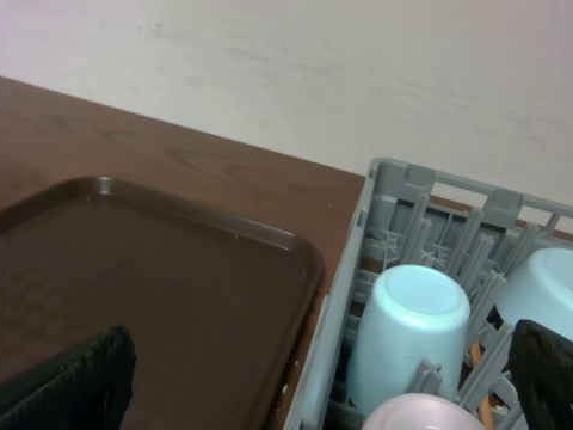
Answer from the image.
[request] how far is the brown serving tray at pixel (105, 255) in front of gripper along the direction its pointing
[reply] 23.1 cm
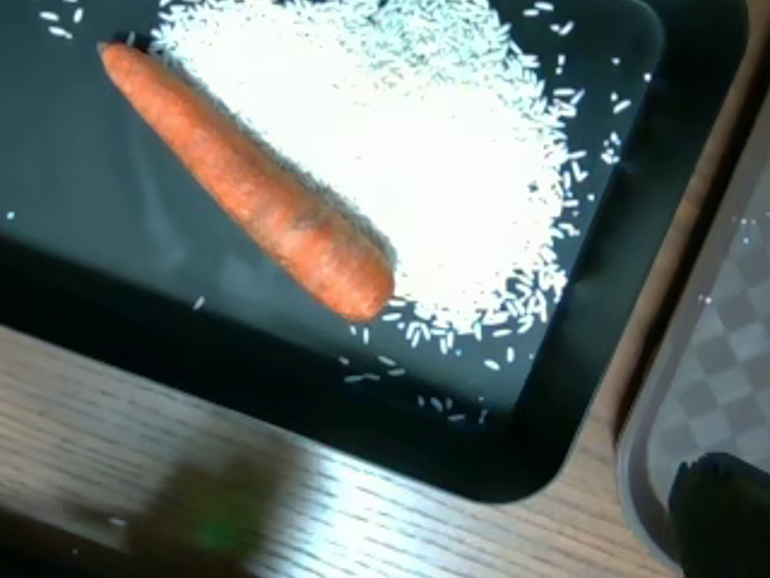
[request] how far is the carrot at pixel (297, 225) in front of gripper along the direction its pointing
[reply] 16.9 cm
